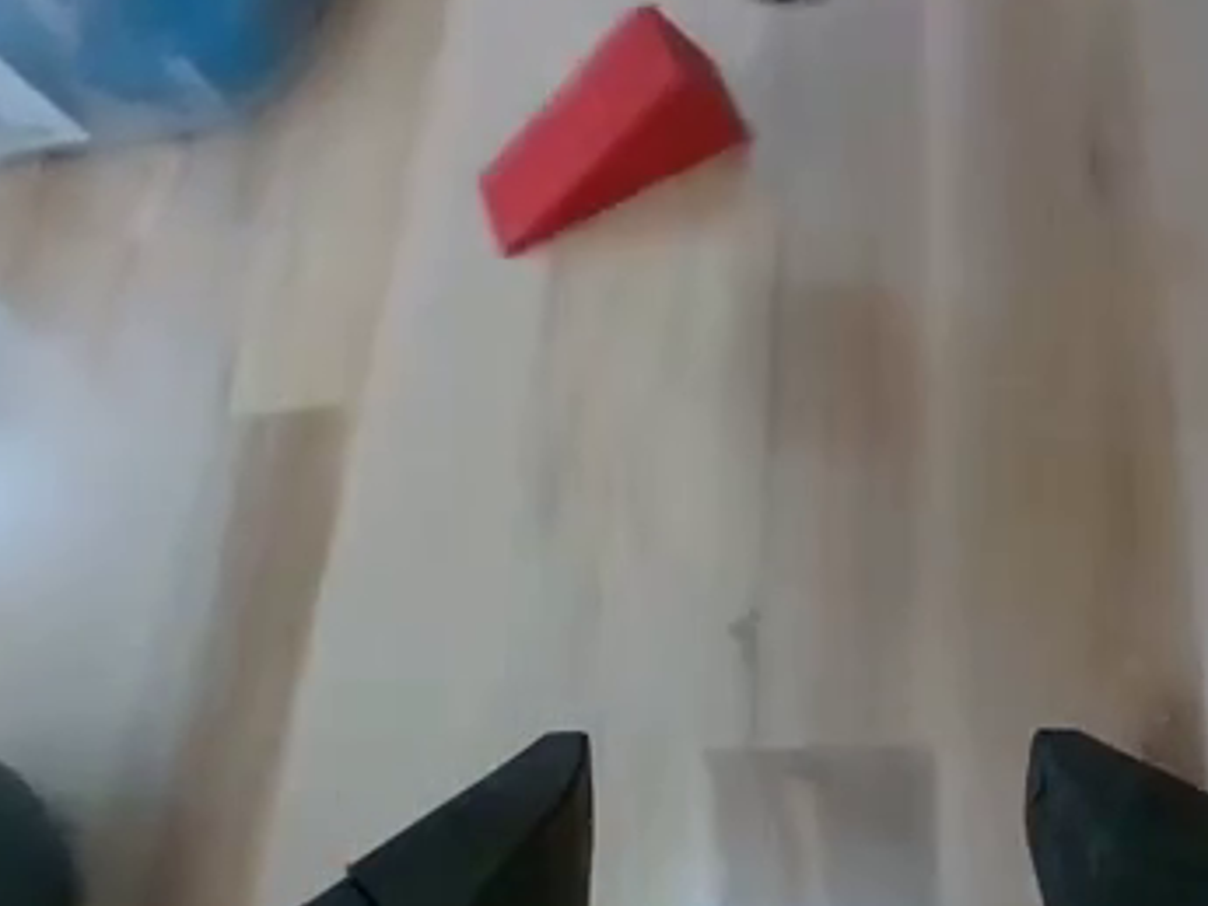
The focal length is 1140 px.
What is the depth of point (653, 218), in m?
0.26
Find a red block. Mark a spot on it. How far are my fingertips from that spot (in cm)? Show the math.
Where the fingertips would meet: at (808, 792), depth ≈ 11.0 cm
Red block: at (642, 120), depth ≈ 25.1 cm
Forward = object depth - fingertip depth = 25.1 - 11.0 = 14.1 cm
Right of the fingertips ≈ -2.4 cm
Down from the fingertips ≈ -12.4 cm
Total distance = sqrt(forward^2 + right^2 + down^2) = sqrt(14.1^2 + (-2.4)^2 + (-12.4)^2) = 18.9 cm
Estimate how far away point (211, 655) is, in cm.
24.6
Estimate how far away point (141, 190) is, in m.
0.32
